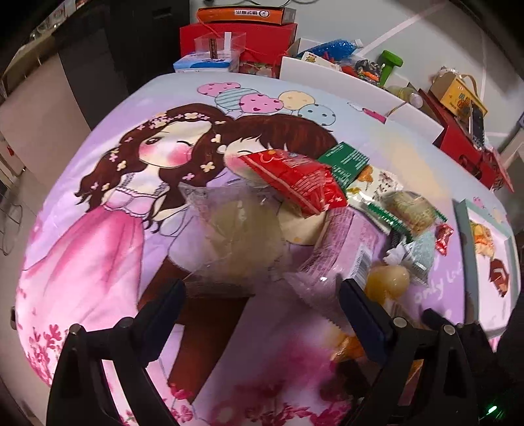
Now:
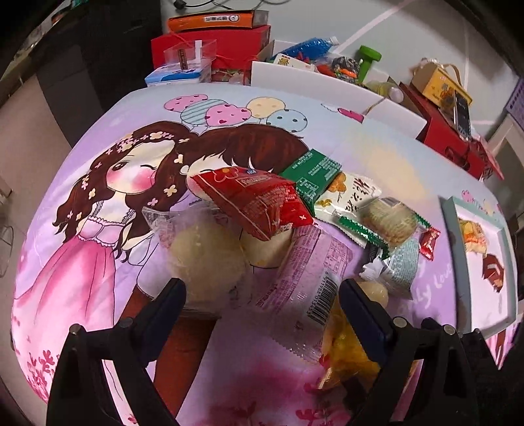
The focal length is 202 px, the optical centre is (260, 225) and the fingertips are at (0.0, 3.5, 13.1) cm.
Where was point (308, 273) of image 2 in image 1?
[347, 246]
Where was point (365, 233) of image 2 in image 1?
[391, 220]
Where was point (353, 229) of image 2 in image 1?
[380, 216]
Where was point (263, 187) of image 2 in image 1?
[307, 169]
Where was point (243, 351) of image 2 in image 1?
[275, 329]
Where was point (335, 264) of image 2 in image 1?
[368, 241]
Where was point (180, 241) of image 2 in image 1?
[221, 215]
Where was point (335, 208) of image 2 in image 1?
[363, 197]
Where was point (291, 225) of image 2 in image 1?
[327, 207]
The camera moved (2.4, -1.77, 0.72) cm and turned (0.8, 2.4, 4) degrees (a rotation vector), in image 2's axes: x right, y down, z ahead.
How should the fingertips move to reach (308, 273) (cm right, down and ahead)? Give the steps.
Match in image 1: (347, 246)
Lens distortion: too large to triangulate
Depth ≈ 12.7 cm
Right of the camera = (x - centre x) * depth / focal length = (308 - 260) * 12.7 / 202 = 3.0 cm
Down from the camera = (y - centre y) * depth / focal length = (273 - 225) * 12.7 / 202 = 3.0 cm
Offset = (right, down, depth) - fingertips = (3.0, 3.0, 12.7) - (0.0, 3.5, 13.1) = (3.0, -0.5, -0.4) cm
Between the fingers? maybe
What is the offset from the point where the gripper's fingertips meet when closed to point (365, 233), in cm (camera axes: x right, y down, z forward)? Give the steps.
Match in image 1: (391, 220)
Lens distortion: too large to triangulate
Depth ≈ 15.7 cm
Right of the camera ≈ 9.1 cm
Down from the camera ≈ 0.7 cm
Offset = (right, down, depth) - fingertips = (9.1, 0.7, 15.7) - (0.0, 3.5, 13.1) = (9.1, -2.8, 2.6) cm
Between the fingers? no
